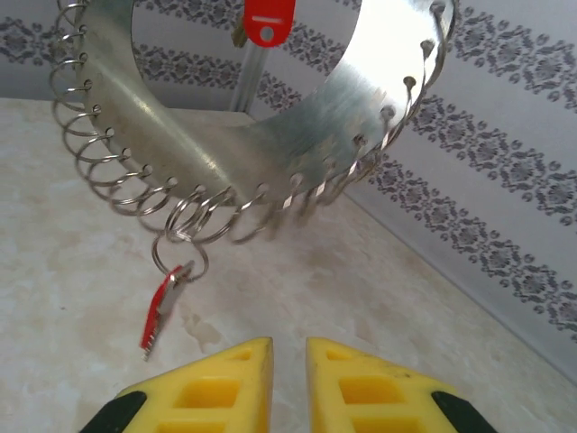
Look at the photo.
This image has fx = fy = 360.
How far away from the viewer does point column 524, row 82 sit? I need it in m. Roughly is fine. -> around 0.52 meters
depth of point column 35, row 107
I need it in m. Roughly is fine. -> around 0.57 meters
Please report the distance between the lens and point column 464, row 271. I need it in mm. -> around 620 millimeters
